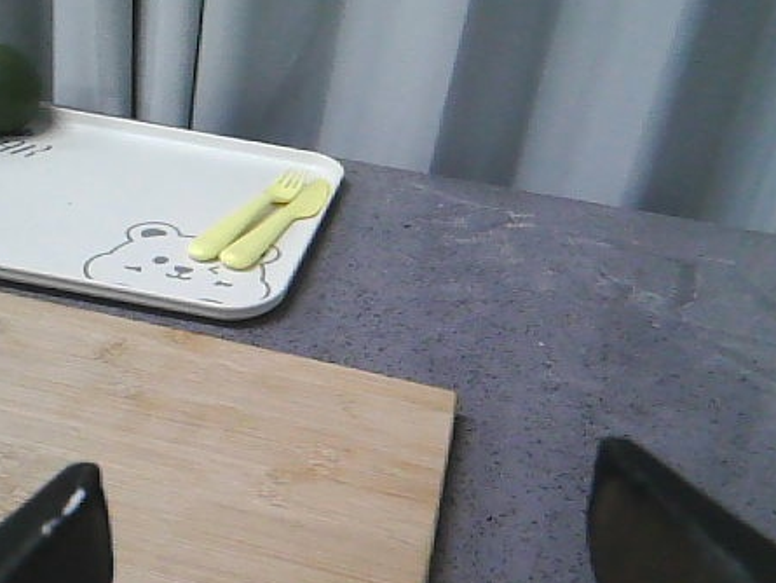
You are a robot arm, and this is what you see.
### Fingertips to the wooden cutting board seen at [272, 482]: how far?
24.9cm

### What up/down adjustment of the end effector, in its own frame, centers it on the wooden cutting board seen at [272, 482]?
down: 13.4cm

